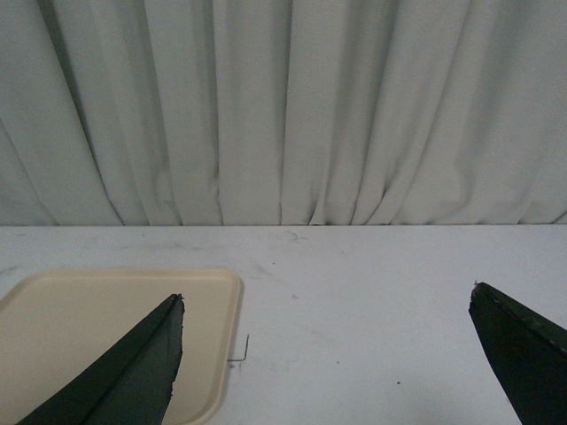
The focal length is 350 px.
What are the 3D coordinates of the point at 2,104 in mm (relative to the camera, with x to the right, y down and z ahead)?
(-382, -152, 474)

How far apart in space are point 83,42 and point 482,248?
2.127 ft

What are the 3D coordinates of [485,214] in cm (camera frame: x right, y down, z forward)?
(34.9, -0.4, 60.7)

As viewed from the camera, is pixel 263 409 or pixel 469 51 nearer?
pixel 263 409

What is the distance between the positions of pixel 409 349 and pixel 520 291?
0.204m

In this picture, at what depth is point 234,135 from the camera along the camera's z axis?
49.6 centimetres

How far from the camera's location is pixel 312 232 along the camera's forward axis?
60.7 centimetres

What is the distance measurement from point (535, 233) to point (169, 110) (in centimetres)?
62.8

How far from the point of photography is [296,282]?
0.500 meters

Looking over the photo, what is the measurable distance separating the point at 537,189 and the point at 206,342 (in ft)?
1.846

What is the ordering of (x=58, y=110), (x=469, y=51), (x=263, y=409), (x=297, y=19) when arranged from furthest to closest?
1. (x=58, y=110)
2. (x=469, y=51)
3. (x=297, y=19)
4. (x=263, y=409)

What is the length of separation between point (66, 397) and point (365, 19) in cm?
48.7

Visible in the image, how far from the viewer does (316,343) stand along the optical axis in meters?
0.408

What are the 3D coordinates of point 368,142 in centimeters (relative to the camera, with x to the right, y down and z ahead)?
(12.6, -10.9, 52.0)

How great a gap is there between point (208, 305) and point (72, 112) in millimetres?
330

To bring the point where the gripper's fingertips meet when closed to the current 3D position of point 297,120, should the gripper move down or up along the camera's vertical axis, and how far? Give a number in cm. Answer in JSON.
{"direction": "up", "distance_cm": 15.4}

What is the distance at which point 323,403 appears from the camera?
34.7cm

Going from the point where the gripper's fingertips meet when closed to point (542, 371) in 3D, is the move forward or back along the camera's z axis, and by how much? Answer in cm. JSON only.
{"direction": "back", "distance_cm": 2.5}

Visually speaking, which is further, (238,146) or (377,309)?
(238,146)

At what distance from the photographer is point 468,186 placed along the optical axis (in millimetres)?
567

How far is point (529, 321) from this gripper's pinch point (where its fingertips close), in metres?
0.052

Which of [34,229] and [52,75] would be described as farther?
[34,229]

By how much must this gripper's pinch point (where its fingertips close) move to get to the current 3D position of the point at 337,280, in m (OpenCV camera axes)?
(0.069, 0.068, 0.402)

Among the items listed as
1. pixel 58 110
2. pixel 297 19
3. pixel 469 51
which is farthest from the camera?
pixel 58 110

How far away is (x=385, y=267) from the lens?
1.725 feet

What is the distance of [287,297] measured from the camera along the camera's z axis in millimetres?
474

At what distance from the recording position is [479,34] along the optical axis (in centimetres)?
43.7
